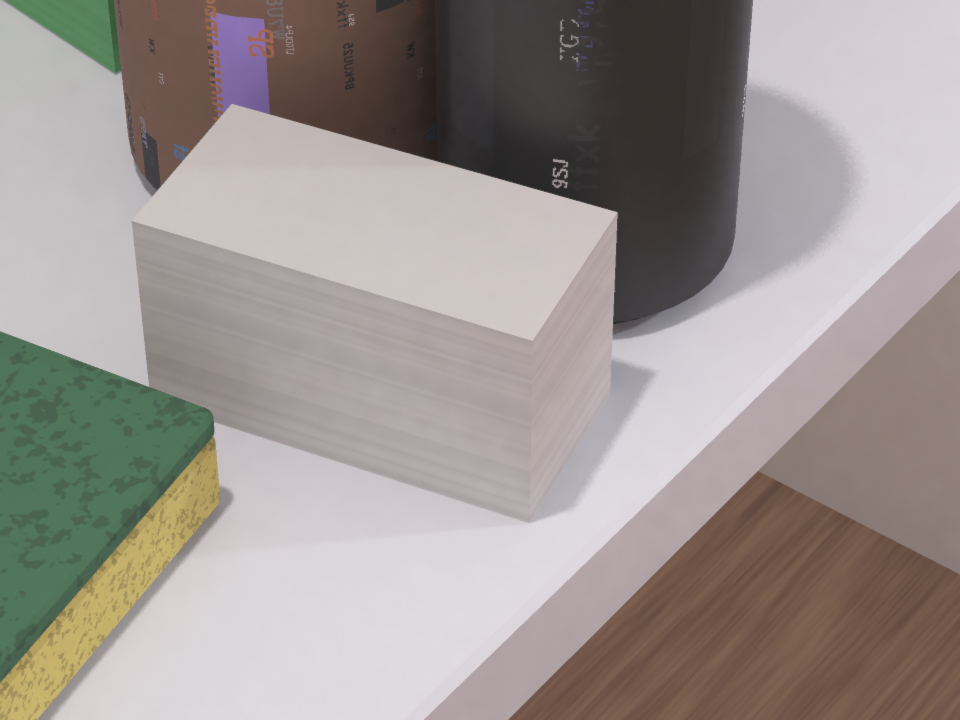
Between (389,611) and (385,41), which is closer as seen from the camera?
(389,611)

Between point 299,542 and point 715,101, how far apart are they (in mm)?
129

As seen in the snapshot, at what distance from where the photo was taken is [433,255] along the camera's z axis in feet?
1.93

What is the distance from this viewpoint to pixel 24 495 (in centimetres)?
57.2

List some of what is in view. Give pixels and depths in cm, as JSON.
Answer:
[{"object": "block", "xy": [379, 308], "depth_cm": 58.2}]

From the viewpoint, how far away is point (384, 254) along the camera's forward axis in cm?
58.9

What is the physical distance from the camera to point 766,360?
0.64m

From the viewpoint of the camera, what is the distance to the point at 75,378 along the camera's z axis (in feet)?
1.96

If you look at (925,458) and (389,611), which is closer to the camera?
(389,611)

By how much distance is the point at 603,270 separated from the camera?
23.67 inches

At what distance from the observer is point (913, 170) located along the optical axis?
69.2 cm

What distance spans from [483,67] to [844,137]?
13.0 centimetres

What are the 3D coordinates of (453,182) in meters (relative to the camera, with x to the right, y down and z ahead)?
(-0.006, -0.037, 0.606)

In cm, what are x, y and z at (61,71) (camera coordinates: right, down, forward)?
(-10.5, -7.2, 72.2)

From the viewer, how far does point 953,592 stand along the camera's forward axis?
1720mm

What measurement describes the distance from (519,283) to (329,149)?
0.196 ft

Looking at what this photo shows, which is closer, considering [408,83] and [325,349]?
[325,349]

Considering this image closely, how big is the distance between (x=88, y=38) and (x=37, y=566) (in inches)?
8.02
